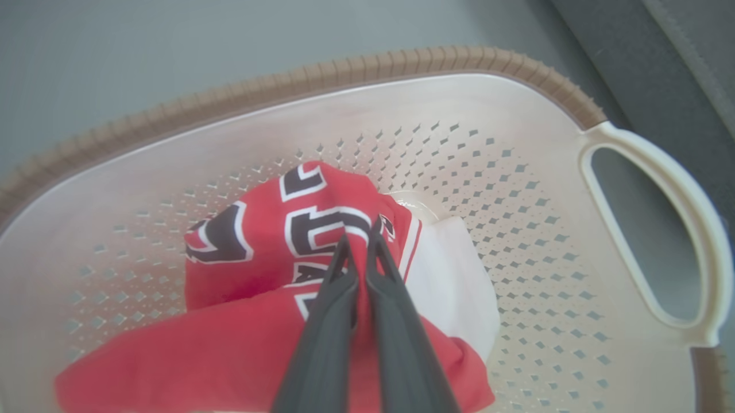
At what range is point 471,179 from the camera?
20.4cm

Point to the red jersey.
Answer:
[247, 253]

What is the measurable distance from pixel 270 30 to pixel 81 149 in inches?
10.55

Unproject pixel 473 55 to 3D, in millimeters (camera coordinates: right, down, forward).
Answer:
(52, -84, 140)

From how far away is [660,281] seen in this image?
1.050ft

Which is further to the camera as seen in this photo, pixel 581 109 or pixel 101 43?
pixel 101 43

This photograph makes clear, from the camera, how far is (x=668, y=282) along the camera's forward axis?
32.2 cm

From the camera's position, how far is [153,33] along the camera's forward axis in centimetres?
27.4

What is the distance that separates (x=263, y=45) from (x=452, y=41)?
222 mm

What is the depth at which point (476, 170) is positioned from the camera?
0.20m

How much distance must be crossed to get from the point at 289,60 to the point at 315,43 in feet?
0.12

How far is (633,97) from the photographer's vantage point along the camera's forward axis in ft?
0.82

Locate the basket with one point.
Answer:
[344,75]

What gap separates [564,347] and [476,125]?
5.74 inches

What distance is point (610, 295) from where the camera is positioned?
0.15 m

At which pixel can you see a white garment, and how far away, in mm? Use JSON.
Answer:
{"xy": [453, 281], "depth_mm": 243}

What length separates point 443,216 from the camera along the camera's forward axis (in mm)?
246

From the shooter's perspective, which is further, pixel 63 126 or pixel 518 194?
pixel 63 126

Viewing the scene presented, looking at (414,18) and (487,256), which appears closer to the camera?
(487,256)

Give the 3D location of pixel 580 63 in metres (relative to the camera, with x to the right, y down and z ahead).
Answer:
(0.241, -0.181, 0.311)
